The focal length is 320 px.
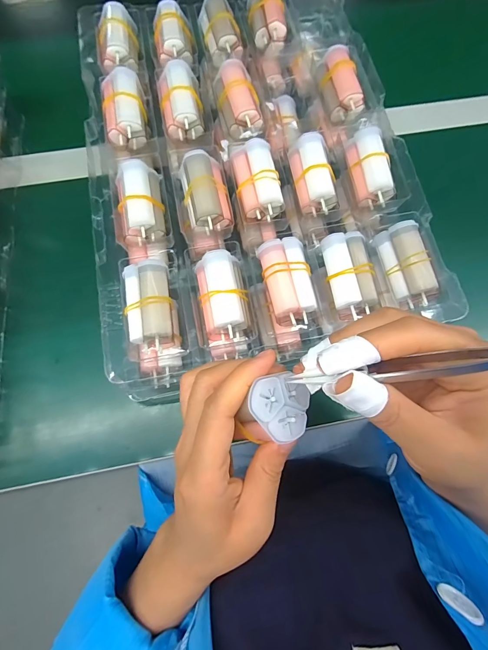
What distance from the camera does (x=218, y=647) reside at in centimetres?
17.3

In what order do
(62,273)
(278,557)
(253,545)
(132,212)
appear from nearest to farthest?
1. (253,545)
2. (278,557)
3. (132,212)
4. (62,273)

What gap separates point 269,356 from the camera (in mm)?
173

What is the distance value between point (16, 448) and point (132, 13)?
0.442 metres

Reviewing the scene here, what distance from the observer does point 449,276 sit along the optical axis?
25.8 cm

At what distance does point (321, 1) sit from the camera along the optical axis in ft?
1.189

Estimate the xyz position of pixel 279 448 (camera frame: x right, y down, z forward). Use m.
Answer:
(0.020, 0.069, 0.180)

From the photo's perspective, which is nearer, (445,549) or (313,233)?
(445,549)

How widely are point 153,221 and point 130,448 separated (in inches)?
7.51

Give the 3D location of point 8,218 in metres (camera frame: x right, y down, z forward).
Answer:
(-0.235, -0.107, 0.320)

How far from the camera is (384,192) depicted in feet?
0.916

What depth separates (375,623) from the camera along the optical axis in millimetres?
166

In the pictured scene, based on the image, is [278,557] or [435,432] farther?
[278,557]

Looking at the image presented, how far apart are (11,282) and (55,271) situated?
7.2 centimetres

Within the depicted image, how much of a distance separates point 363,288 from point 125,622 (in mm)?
267

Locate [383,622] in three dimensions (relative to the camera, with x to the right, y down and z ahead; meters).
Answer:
(0.072, 0.153, 0.165)

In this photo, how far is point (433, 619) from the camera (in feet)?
0.507

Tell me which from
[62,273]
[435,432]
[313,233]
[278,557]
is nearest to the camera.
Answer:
[435,432]

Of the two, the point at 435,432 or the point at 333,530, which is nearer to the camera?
the point at 435,432

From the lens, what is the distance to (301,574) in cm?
20.1

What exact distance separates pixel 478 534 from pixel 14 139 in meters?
0.529

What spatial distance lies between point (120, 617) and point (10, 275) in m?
0.295

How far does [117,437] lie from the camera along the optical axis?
10.76 inches
